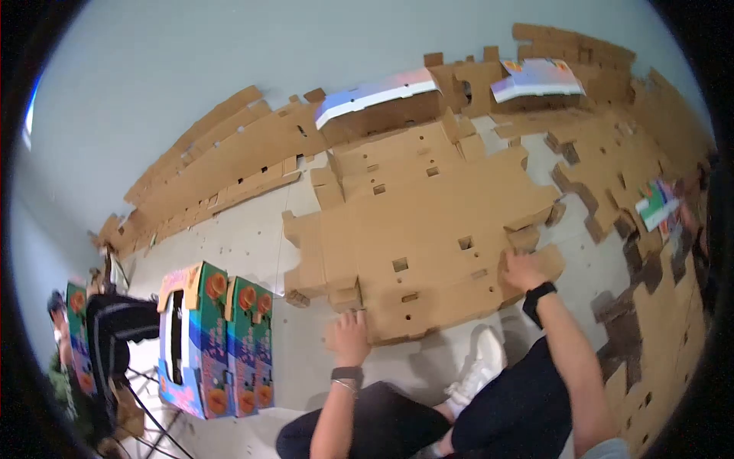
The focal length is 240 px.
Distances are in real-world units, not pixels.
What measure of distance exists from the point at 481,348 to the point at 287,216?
66.6 cm

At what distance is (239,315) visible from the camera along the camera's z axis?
0.52 metres

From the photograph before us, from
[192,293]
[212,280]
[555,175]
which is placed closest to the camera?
[192,293]

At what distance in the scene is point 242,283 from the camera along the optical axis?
56.8cm

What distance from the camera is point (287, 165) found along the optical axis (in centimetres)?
104.1

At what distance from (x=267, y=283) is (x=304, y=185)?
0.42 m

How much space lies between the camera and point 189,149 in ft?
3.03

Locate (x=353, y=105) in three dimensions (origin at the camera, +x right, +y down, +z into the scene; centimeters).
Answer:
(-5.0, -41.2, 73.8)

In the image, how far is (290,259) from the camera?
2.624ft

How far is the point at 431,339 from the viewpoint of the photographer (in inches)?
20.39

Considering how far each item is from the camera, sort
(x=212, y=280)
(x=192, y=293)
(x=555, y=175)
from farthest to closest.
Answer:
(x=555, y=175)
(x=212, y=280)
(x=192, y=293)

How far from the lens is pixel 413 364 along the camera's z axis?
50.4 centimetres

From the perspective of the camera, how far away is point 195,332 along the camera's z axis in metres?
0.40

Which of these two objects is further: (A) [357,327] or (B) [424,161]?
(B) [424,161]

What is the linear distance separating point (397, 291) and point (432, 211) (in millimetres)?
239

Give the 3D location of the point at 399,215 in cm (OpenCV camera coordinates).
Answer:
(8.8, -2.5, 66.0)

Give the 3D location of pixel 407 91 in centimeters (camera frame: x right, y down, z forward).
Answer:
(13.6, -45.6, 71.0)

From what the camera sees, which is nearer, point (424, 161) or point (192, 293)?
point (192, 293)

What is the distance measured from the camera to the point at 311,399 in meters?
0.54

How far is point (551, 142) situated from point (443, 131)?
0.46 metres

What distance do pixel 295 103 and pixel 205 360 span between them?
0.94m

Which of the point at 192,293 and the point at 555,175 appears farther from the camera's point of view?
the point at 555,175

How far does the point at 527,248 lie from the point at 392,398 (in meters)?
0.46
